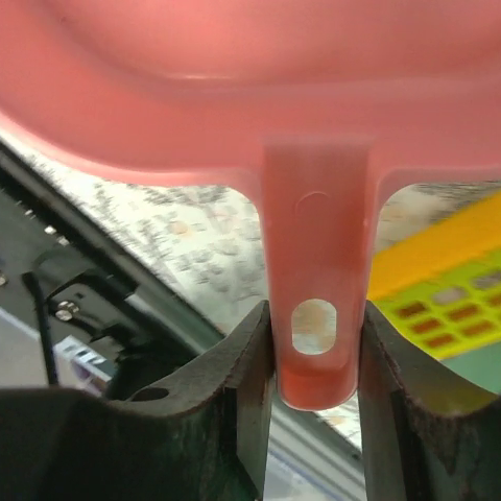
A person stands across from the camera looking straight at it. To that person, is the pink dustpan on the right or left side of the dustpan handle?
Right.
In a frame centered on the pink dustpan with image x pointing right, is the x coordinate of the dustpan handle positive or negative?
Positive.
